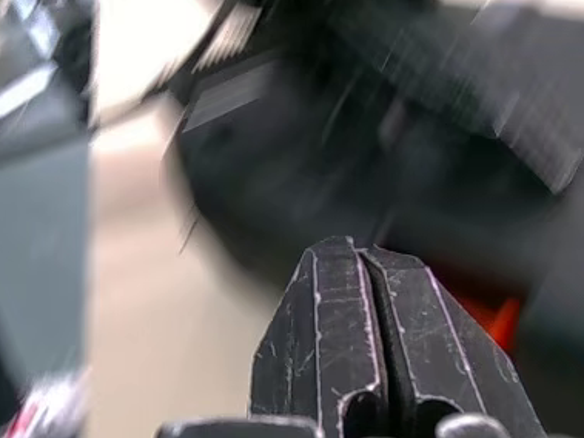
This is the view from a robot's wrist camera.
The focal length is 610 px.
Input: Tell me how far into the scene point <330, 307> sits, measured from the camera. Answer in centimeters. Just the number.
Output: 7.1
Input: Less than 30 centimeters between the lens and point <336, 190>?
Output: yes
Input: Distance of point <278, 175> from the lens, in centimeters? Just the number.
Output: 17.3
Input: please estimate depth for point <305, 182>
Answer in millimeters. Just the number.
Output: 168
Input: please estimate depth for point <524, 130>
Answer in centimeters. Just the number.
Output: 14.0
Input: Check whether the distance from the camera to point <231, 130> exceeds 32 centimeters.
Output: no
